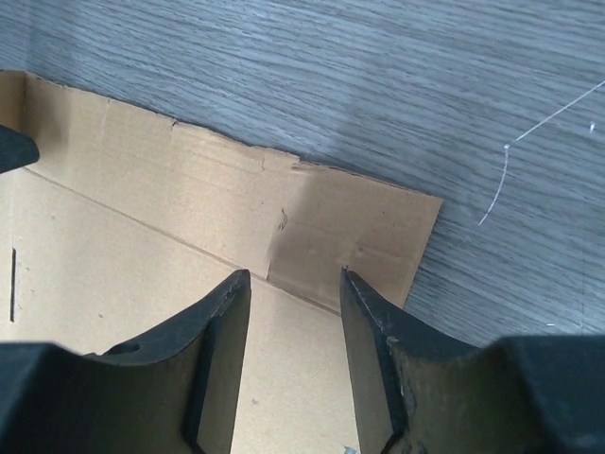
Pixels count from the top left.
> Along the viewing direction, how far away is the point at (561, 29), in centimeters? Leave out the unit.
11.4
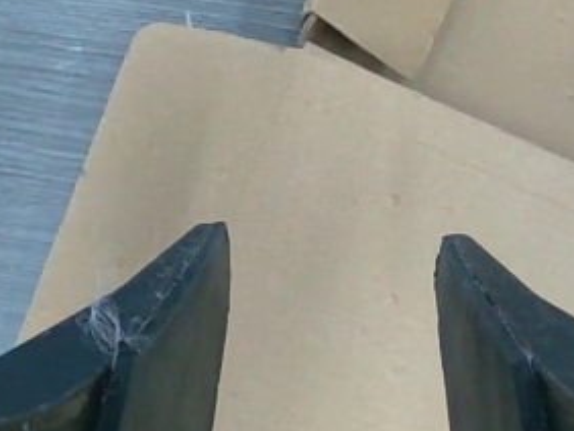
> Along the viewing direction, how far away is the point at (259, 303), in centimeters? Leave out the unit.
30.3
